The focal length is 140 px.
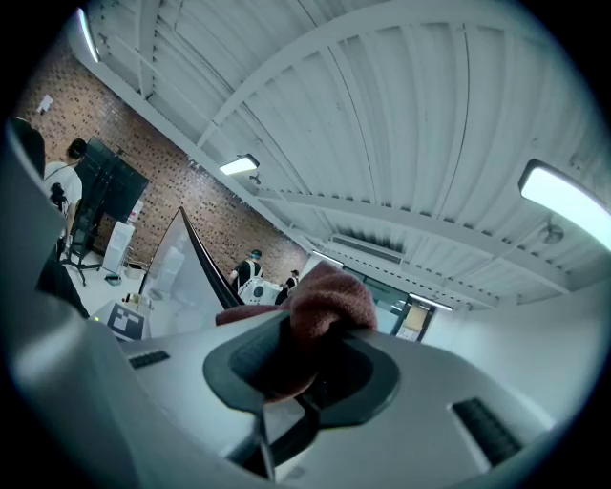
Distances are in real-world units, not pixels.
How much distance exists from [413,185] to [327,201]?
3.849ft

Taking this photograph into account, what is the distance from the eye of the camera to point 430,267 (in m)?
2.227

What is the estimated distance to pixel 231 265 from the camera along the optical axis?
3.417 meters

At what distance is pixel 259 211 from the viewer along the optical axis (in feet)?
11.630

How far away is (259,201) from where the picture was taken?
11.349ft

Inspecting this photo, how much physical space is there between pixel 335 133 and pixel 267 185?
207.6 centimetres

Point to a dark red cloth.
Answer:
(330,299)

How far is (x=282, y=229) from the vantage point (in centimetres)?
426.3

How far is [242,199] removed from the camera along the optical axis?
310.8cm

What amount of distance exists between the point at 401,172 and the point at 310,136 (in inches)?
35.52

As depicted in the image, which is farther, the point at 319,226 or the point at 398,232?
the point at 319,226

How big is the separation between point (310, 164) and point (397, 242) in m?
1.834

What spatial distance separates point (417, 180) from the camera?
101.2 cm

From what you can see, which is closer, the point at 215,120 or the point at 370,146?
the point at 370,146

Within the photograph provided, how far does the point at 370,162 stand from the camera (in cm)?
115.8

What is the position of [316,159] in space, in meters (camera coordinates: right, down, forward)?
(0.158, -0.927, 1.506)

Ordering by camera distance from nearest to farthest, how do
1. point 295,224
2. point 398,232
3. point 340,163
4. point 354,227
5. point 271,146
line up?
point 340,163
point 271,146
point 398,232
point 354,227
point 295,224

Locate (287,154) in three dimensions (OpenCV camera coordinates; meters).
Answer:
(-0.182, -1.096, 1.643)
